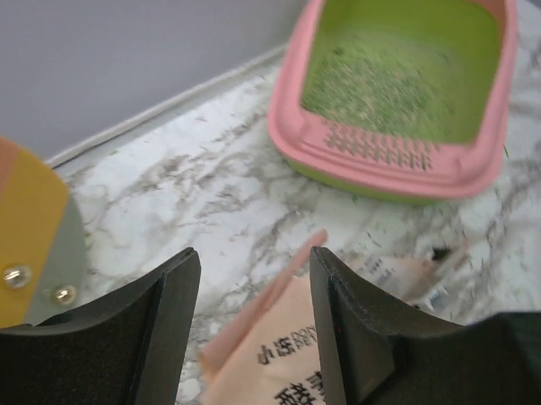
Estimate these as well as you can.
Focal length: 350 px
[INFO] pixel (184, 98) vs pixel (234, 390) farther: Pixel (184, 98)
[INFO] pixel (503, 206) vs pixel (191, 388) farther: Pixel (503, 206)
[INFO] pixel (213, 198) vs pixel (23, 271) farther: Pixel (213, 198)
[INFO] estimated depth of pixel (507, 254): 437 millimetres
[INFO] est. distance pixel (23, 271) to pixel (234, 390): 219 millimetres
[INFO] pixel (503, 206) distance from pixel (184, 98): 491 millimetres
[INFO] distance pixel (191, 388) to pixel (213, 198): 235 millimetres
